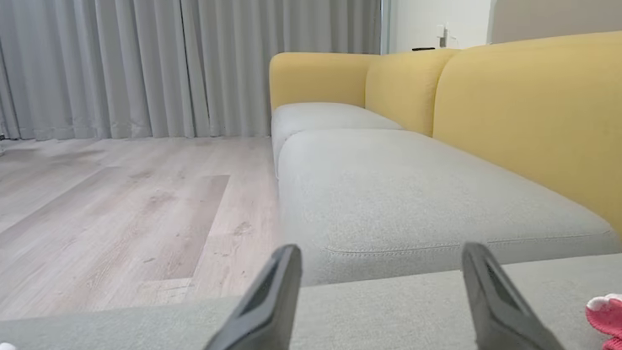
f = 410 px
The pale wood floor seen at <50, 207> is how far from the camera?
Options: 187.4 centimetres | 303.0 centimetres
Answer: 187.4 centimetres
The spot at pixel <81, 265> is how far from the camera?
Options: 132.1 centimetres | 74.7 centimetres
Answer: 132.1 centimetres
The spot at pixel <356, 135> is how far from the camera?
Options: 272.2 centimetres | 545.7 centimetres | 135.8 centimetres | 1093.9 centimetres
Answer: 135.8 centimetres
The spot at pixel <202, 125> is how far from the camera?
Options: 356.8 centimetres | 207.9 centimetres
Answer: 356.8 centimetres
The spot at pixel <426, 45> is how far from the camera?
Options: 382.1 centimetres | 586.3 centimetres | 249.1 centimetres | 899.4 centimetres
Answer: 249.1 centimetres
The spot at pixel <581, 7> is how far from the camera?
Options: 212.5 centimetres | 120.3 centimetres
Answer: 120.3 centimetres
